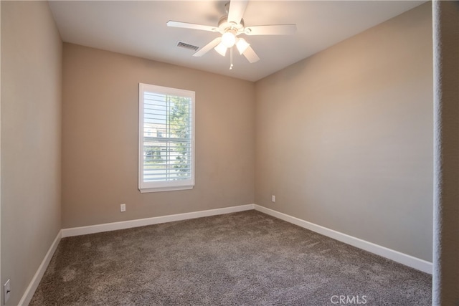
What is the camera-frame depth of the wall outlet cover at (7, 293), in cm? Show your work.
Opposite edges: (6, 281), (6, 304)
Physical span across the view ≈ 14.6 cm
Span in pixels = 304 - 281 = 23 px
Focal length ≈ 220 px
Depth = focal length · physical span / span in pixels = 220 · 14.6 / 23 = 139.7 cm
